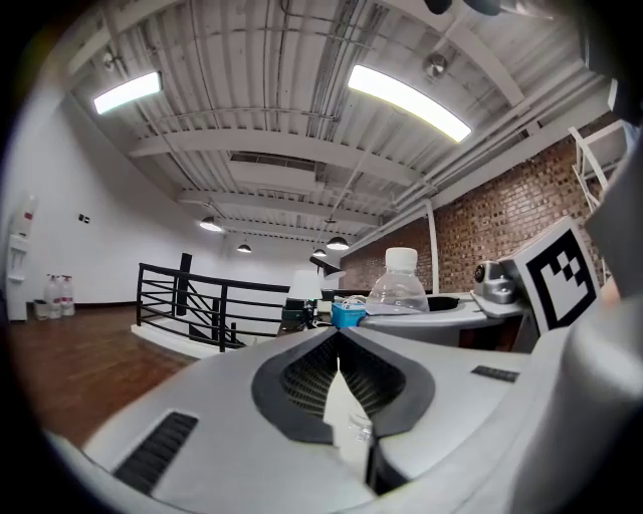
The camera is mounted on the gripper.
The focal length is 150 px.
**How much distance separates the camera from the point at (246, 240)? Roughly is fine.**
16 ft

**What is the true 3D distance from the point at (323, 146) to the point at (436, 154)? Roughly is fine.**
5 ft

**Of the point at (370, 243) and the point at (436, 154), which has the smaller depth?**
the point at (436, 154)

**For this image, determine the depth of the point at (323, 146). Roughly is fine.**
6 ft

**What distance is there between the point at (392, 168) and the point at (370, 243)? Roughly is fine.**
8 ft

